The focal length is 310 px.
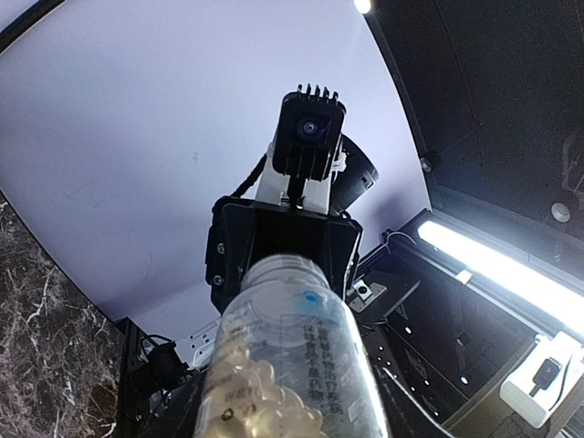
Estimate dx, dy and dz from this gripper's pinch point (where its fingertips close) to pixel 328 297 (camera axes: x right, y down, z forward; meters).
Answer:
(0.012, -0.028, 0.011)

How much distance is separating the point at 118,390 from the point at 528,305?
2.667ft

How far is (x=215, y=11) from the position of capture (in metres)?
0.57

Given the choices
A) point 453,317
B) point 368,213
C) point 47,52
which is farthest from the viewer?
point 453,317

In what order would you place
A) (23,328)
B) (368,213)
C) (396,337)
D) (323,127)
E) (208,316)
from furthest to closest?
(396,337) > (368,213) > (208,316) > (23,328) > (323,127)

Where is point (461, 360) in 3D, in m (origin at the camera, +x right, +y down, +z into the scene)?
(2.822, 2.236, 4.097)

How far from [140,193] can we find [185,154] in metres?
0.14

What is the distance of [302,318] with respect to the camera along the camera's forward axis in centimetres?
8.6

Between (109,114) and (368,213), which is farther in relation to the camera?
(368,213)

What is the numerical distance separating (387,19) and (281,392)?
2.87m

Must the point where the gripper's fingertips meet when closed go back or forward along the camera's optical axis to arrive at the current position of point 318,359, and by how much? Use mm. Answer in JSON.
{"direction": "back", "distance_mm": 21}

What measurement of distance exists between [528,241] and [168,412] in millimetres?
2896

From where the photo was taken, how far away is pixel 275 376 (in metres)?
0.07

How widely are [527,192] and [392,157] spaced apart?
100.47 inches

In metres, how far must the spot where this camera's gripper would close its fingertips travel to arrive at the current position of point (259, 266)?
0.05

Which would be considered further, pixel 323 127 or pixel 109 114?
pixel 109 114

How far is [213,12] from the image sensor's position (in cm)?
57.0

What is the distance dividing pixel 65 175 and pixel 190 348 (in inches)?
18.14

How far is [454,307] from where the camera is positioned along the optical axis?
12.884 feet

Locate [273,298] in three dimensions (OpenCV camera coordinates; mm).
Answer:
(-3, 25, 97)

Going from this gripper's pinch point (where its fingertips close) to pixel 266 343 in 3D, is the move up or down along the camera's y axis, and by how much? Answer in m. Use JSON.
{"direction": "up", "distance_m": 0.022}

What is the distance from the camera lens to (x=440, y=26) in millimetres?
2297

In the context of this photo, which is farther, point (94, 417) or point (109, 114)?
point (109, 114)

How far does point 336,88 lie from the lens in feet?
2.35

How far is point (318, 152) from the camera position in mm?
178

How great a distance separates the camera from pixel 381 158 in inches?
32.47

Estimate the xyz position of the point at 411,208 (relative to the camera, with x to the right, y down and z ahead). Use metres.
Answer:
(0.395, -0.037, 0.921)
